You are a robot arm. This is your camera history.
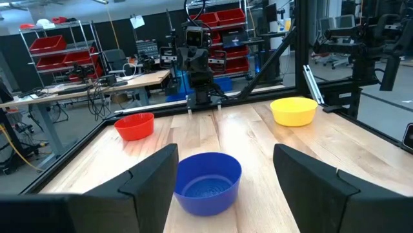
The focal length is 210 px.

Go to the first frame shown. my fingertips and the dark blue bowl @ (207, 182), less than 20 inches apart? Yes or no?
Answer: yes
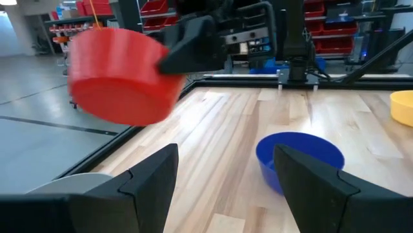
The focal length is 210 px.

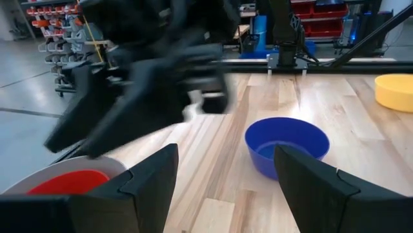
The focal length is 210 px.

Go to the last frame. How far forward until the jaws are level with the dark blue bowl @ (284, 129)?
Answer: 9.3 inches
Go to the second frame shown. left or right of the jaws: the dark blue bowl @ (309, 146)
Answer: right
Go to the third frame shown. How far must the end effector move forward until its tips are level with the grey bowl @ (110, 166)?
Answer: 5.5 inches
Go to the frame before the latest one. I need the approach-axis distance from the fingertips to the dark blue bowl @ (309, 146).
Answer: 8.1 inches
